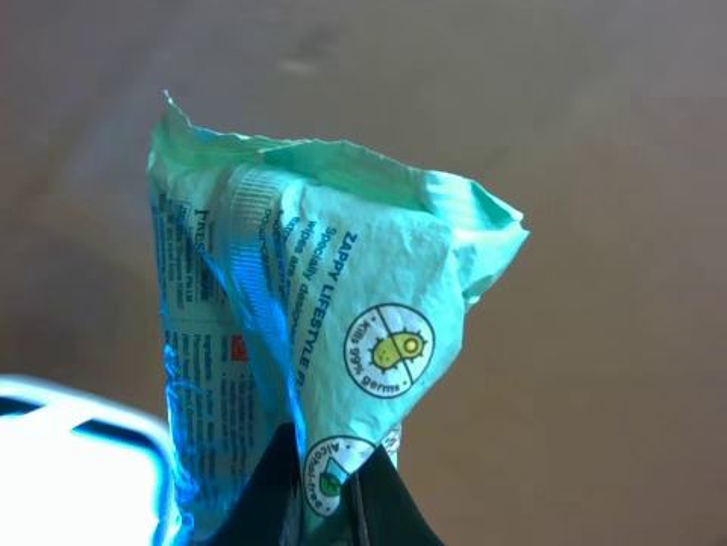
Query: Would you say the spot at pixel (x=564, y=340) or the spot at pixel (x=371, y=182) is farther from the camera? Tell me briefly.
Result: The spot at pixel (x=564, y=340) is deeper.
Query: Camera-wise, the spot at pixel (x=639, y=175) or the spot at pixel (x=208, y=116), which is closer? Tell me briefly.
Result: The spot at pixel (x=208, y=116), I think.
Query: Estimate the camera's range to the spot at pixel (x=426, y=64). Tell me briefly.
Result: Roughly 19.5 cm from the viewpoint.
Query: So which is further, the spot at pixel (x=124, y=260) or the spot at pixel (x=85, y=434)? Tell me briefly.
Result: The spot at pixel (x=124, y=260) lies farther out.
